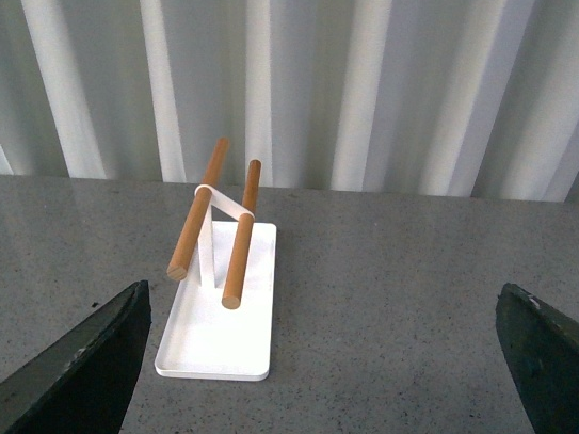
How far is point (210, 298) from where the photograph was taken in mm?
482

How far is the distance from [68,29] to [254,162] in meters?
0.32

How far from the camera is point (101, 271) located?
0.51m

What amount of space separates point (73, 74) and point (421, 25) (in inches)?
19.55

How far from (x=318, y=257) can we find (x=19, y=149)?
1.734 feet

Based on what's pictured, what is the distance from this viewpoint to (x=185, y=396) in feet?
1.25

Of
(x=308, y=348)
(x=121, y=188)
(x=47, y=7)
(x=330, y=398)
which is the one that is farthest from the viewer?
(x=121, y=188)

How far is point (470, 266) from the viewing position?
56.7cm

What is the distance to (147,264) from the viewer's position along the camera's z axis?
529 millimetres

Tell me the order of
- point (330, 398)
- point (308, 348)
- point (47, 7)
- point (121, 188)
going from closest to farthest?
1. point (330, 398)
2. point (308, 348)
3. point (47, 7)
4. point (121, 188)

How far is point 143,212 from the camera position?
628 millimetres

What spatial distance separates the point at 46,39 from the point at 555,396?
68.2cm

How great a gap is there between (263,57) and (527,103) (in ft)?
1.35

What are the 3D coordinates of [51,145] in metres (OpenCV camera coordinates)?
(-0.404, -0.121, 0.709)

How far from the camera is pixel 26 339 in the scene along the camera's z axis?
42.3 centimetres

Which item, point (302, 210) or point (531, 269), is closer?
point (531, 269)

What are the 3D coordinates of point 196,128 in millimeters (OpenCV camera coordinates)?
(-145, -138, 658)

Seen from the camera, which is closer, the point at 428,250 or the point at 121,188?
the point at 428,250

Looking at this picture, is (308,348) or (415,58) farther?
(415,58)

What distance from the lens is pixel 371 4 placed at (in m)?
0.55

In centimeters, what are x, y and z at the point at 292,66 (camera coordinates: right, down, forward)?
(0.4, -21.2, 59.7)

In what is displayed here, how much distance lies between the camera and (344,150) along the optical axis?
2.213 feet

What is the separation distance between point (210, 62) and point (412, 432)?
1.734ft
